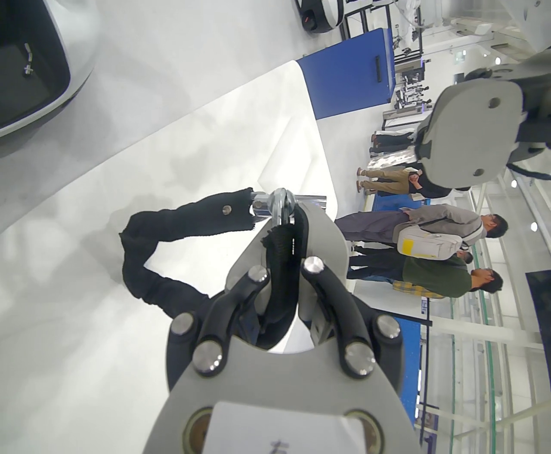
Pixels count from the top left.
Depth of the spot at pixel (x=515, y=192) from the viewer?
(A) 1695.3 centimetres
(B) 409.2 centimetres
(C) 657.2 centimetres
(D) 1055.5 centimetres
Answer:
B
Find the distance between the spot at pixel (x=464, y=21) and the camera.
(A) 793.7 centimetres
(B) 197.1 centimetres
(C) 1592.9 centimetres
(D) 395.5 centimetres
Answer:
D
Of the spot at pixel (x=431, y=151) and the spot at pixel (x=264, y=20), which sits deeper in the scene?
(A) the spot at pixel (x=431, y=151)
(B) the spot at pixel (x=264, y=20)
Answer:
B
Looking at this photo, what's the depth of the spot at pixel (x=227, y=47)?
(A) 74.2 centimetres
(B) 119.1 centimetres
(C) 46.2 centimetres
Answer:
B
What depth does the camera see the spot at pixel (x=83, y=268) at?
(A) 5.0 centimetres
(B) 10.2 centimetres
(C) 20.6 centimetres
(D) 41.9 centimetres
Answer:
C
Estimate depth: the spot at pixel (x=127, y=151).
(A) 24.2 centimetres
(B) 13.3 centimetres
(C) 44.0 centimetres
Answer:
A
